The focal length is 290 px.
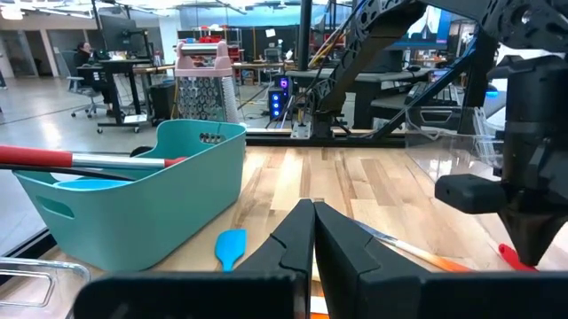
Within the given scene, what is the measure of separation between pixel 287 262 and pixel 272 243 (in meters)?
0.011

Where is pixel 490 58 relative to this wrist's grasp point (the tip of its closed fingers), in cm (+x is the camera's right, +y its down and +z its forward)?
(40.2, -22.9, 46.5)

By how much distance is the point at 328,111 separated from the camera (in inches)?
25.19

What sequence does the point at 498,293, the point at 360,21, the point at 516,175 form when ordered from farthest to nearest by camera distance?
the point at 360,21, the point at 516,175, the point at 498,293

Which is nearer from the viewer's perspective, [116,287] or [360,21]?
[116,287]

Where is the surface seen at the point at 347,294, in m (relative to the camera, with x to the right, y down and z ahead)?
(0.014, 0.031, 0.066)

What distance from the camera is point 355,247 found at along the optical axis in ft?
0.226

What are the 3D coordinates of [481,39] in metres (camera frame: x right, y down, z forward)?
(0.385, -0.243, 0.561)

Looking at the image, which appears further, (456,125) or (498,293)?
(456,125)

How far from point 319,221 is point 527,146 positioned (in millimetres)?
236

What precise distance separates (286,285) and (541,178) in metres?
0.277

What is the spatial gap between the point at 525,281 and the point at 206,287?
0.128 feet

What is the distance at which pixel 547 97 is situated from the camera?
22.2 centimetres

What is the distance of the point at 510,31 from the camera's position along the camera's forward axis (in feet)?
0.883

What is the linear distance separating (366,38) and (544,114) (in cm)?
33.4

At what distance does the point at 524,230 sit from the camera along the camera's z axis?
0.241 metres

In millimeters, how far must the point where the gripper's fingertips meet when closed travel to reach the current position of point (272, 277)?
76

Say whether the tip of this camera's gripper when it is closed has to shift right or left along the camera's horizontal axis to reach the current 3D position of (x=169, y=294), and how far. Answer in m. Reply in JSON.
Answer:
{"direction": "left", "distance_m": 0.024}

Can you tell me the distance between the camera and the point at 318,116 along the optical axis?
0.643 m

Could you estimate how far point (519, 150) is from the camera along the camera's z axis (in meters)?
0.236

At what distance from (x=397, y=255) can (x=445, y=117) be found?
641 millimetres

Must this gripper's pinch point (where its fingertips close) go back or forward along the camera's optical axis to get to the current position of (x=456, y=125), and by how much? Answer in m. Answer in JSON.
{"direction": "forward", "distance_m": 0.488}

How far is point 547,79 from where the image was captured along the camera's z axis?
22.1 centimetres

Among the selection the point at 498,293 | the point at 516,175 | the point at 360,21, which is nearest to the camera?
the point at 498,293

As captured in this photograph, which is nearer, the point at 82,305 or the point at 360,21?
the point at 82,305

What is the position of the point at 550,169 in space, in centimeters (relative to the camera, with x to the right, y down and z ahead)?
(20.4, 0.6, 21.9)

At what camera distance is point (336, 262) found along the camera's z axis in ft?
0.243
